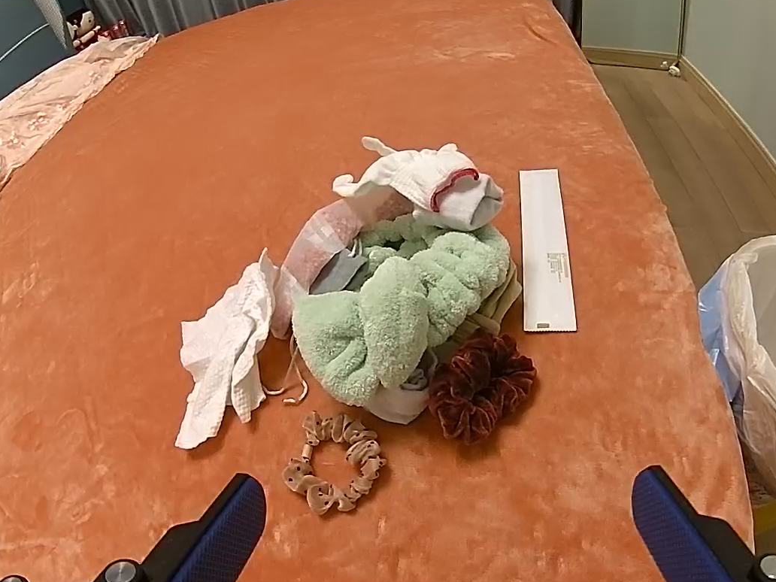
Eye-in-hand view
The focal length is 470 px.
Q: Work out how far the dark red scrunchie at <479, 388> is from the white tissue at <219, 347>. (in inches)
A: I'd say 8.6 inches.
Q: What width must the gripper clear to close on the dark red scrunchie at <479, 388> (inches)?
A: 2.2 inches or so.
